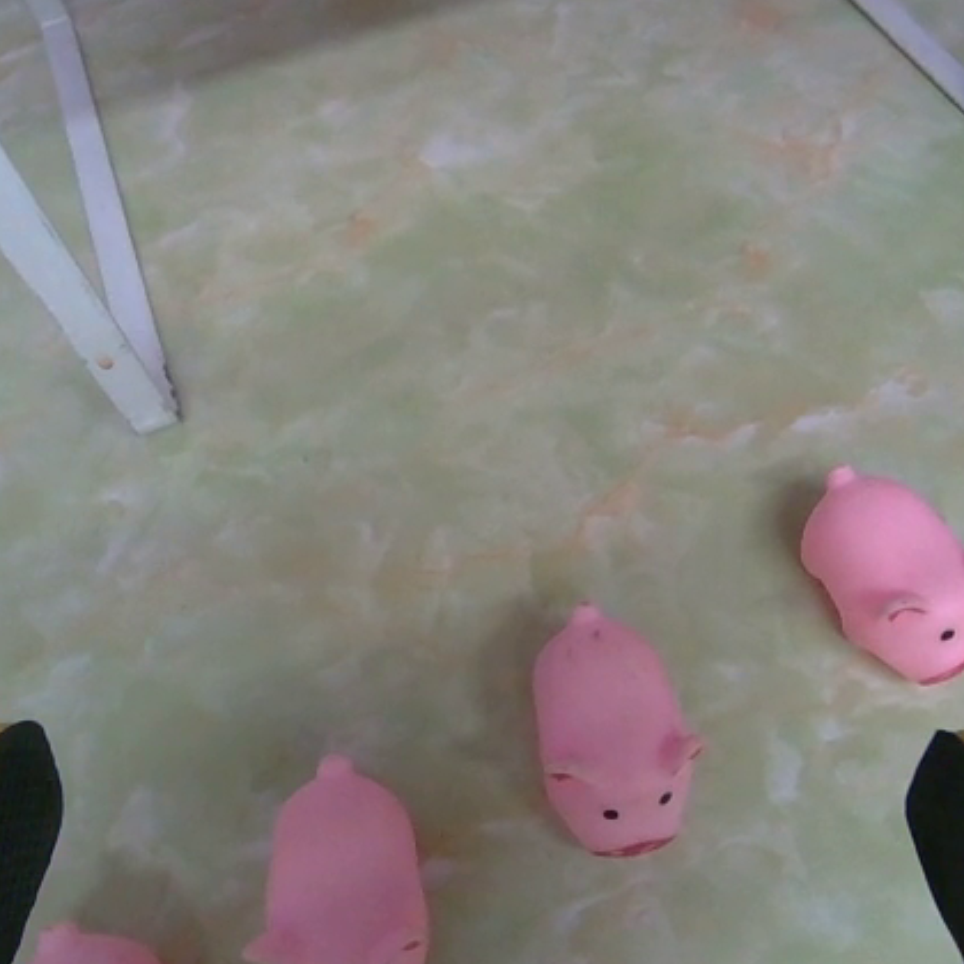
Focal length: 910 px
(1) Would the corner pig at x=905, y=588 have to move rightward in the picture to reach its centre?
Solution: no
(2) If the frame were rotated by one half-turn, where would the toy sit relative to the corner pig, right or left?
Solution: right
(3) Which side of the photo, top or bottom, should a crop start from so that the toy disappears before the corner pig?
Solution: bottom
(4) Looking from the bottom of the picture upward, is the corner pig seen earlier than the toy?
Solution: no
